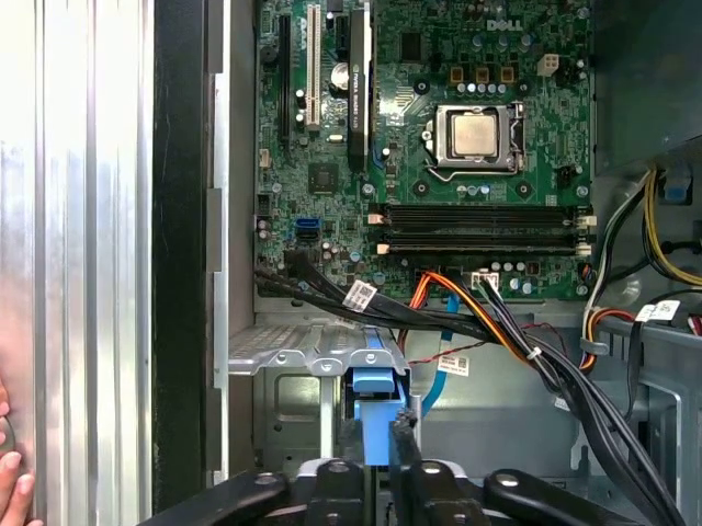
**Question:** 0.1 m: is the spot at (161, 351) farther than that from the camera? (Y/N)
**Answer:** Y

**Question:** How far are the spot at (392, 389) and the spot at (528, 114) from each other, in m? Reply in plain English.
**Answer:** 0.244 m

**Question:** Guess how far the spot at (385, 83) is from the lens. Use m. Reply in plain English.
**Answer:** It's 0.316 m away.

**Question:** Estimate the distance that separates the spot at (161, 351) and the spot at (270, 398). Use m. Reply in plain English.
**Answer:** I'd say 0.183 m.

